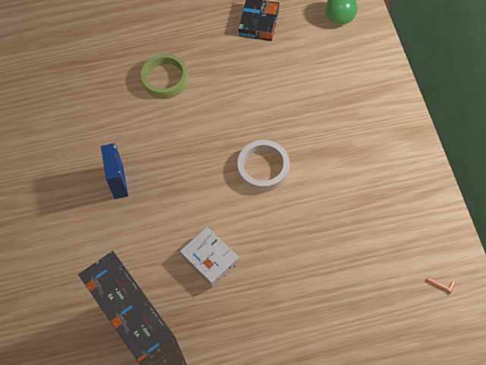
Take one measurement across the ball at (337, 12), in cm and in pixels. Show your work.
Actual size ≈ 6.2 cm
Edges: (326, 12), (356, 12)
Size in pixels = 356 - 326 = 30 px
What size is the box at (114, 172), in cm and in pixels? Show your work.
Actual size ≈ 10.5 cm
Edges: (109, 144), (119, 197)
Size in pixels = √((119 - 109)² + (197 - 144)²) = 54 px
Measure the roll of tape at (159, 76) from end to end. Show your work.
Actual size ≈ 9.3 cm
Edges: (141, 76), (187, 76)
Size in pixels = 187 - 141 = 46 px
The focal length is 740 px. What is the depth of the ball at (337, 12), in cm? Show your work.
Distance from the camera = focal length × actual size / size in pixels = 740 × 6.2 / 30 = 152.9 cm
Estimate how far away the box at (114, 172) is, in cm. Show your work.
Distance from the camera = focal length × actual size / size in pixels = 740 × 10.5 / 54 = 143.9 cm
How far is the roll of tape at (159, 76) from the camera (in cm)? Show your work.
Distance from the camera = focal length × actual size / size in pixels = 740 × 9.3 / 46 = 149.6 cm
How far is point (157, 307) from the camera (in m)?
1.304
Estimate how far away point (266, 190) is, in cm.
139.3
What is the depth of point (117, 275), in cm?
111.7
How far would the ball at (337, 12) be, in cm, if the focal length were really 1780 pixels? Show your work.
Distance from the camera = focal length × actual size / size in pixels = 1780 × 6.2 / 30 = 367.9 cm
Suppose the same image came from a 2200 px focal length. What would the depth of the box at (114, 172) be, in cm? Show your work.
Distance from the camera = focal length × actual size / size in pixels = 2200 × 10.5 / 54 = 427.8 cm
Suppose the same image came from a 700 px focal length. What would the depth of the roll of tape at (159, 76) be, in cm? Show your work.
Distance from the camera = focal length × actual size / size in pixels = 700 × 9.3 / 46 = 141.5 cm
